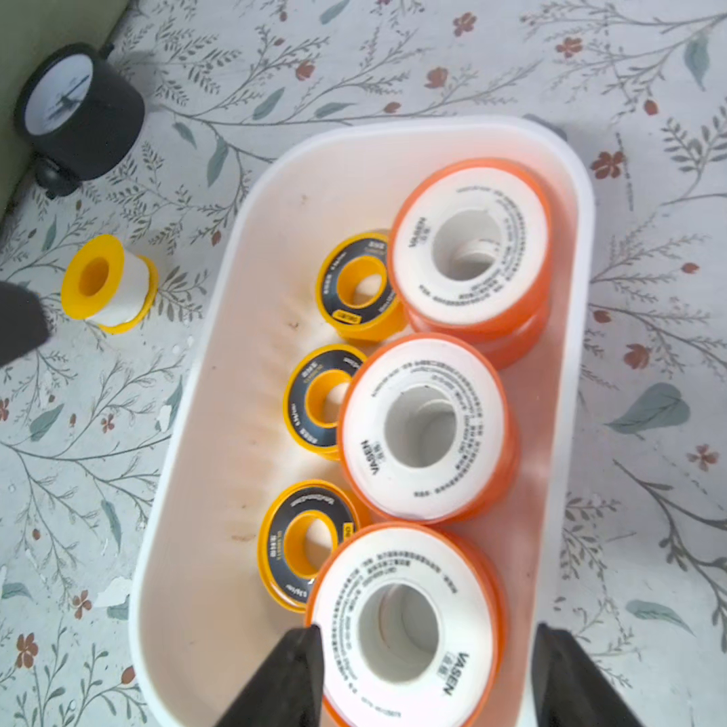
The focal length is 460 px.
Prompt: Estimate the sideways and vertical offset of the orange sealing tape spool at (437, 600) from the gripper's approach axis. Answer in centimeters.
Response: right: 0.4, down: 4.5

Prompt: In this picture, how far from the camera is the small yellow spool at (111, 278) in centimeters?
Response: 30.2

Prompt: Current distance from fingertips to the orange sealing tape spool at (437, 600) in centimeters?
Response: 7.0

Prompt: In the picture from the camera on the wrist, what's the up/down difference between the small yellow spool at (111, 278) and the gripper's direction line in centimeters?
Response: up: 1.9

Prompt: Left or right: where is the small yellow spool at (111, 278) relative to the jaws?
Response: left

